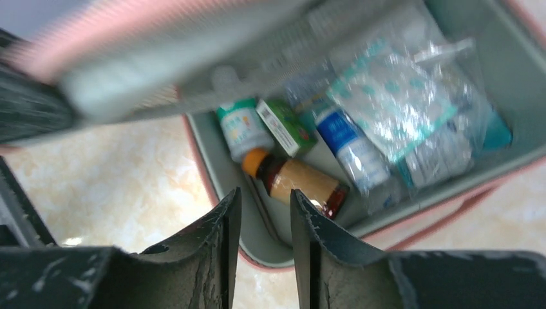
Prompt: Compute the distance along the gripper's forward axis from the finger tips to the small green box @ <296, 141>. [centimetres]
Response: 9.7 cm.

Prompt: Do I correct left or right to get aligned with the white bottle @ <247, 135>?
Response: Left.

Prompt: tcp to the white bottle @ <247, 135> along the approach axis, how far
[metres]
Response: 0.107 m.

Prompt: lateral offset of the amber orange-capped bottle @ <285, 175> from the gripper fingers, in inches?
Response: Right 0.6 in.

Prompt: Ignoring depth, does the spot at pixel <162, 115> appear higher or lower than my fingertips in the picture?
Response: Higher.

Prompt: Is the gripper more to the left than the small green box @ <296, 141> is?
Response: Yes.

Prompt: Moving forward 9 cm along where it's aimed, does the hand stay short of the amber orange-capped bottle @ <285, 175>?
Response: No.

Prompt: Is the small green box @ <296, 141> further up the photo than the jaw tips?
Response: Yes.

